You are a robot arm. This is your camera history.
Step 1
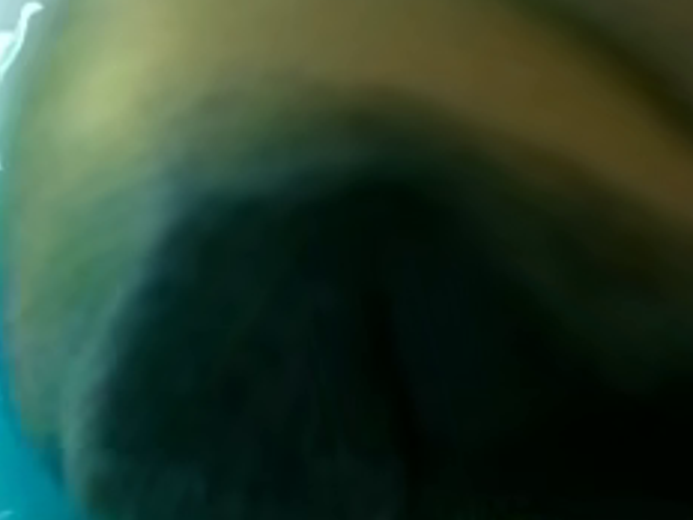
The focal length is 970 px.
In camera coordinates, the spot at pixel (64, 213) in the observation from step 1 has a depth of 8.3 cm.
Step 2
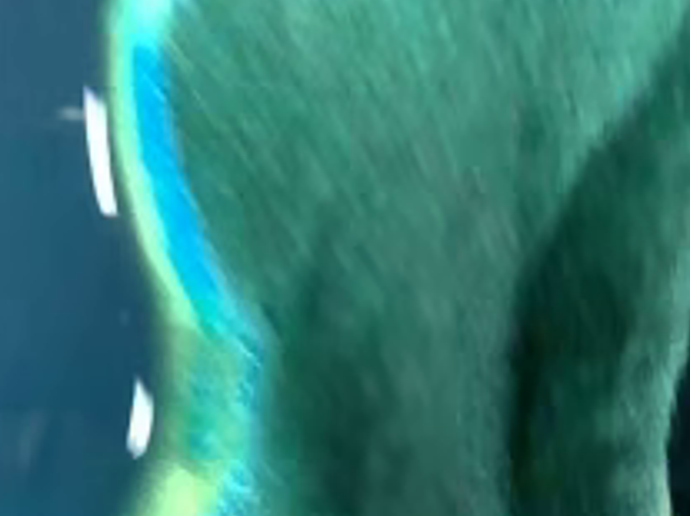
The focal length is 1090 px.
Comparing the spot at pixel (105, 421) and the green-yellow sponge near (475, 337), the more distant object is the spot at pixel (105, 421).
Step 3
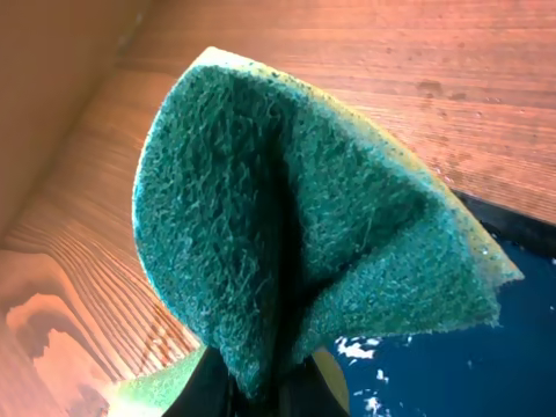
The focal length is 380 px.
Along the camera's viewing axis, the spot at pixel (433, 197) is 6.0 cm out.
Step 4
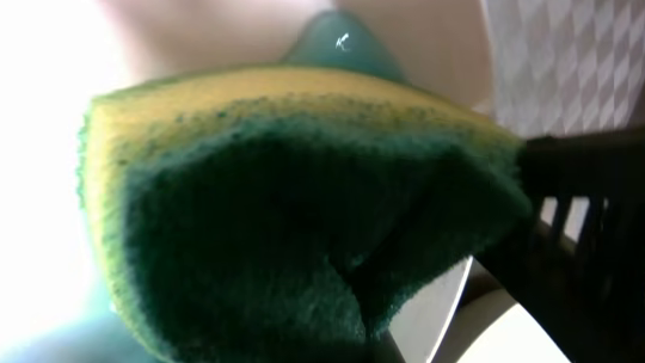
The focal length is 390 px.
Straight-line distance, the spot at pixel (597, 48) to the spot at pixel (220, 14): 15.0 cm.
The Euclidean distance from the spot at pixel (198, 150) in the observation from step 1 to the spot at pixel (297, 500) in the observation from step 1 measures 3.3 cm.
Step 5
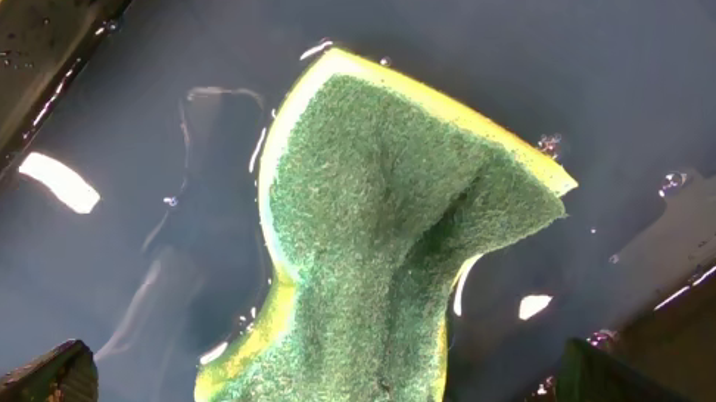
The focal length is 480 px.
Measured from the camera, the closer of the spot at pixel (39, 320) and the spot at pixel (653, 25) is the spot at pixel (653, 25).
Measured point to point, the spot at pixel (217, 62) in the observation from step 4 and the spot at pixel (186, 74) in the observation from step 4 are 0.6 cm apart.
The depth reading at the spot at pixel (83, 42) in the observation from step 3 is 53.7 cm.
